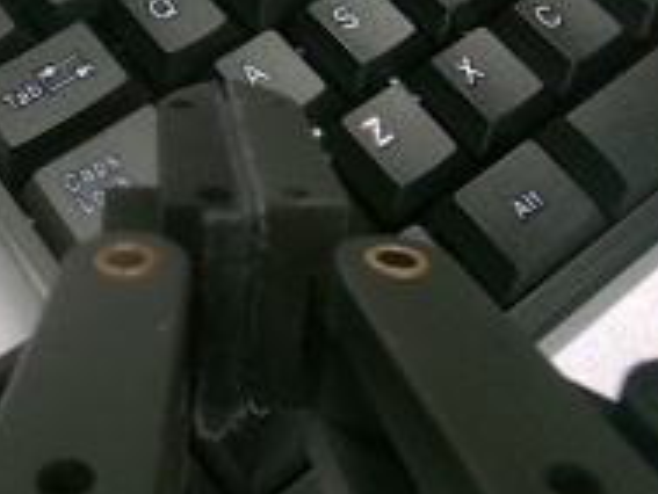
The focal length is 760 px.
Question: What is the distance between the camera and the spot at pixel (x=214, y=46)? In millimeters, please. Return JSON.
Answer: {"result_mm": 120}

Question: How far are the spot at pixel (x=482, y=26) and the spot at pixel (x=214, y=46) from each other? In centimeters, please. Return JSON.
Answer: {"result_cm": 4.6}

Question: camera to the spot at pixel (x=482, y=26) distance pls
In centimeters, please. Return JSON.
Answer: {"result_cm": 13.4}

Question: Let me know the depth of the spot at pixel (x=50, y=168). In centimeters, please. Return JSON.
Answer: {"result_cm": 10.4}

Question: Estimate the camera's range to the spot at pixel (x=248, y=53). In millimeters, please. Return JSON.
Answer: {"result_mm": 117}

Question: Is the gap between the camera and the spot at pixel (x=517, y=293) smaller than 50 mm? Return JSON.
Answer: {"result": false}

